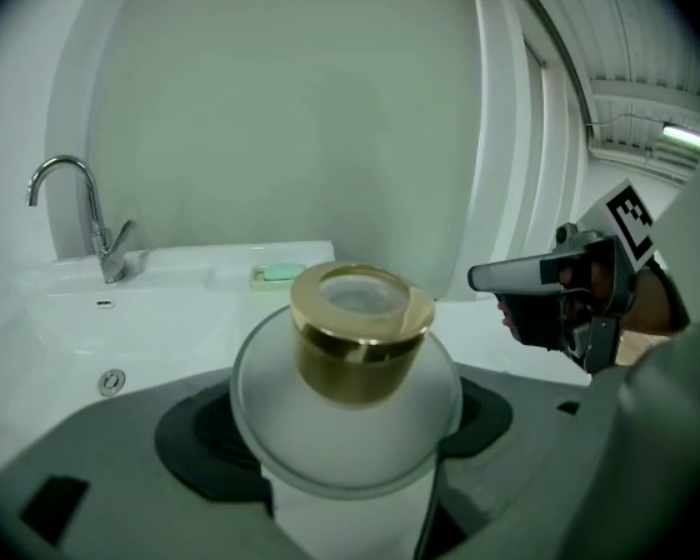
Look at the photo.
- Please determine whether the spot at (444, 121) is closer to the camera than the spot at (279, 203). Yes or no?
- no
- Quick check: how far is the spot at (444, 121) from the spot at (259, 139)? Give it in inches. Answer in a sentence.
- The 3D distance between the spot at (444, 121) and the spot at (259, 139) comes to 29.0 inches.
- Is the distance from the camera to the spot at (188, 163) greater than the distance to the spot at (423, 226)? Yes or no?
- no
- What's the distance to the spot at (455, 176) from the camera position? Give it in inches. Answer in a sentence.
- The spot at (455, 176) is at a depth of 29.5 inches.
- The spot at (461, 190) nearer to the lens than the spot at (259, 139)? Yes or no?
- no
